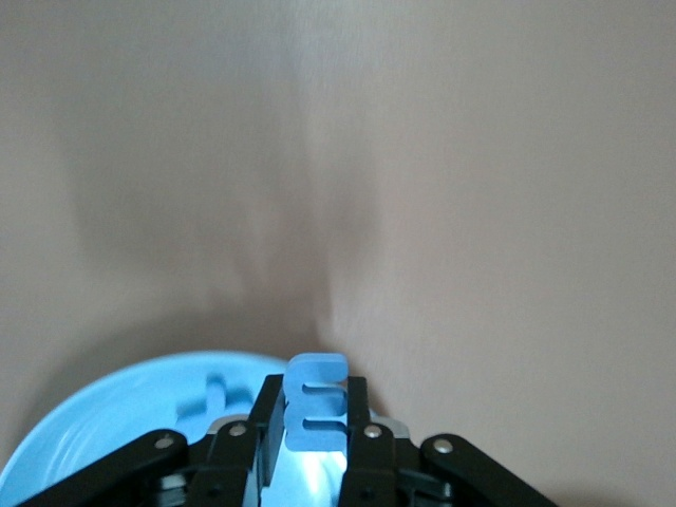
(1) Is the point at (443, 237) more distant from the camera than 5 in?
Solution: Yes
(2) How much farther away does the point at (255, 152) sit than the blue letter at (315, 404)? Give it in inches. Tell me briefly.
Solution: Looks like 1.8 in.
(3) The point at (389, 247) is how far from the camera? Give it in inches. Tell me briefly.
Solution: About 8.0 in from the camera.
(4) So how far away from us is the point at (153, 414) in this picture? Give it in inches. Tell me briefly.
Solution: 7.7 in or so.
(5) What's the camera's distance to the point at (100, 131)? Give it in inches. Tell me briefly.
Solution: 7.1 in, roughly.
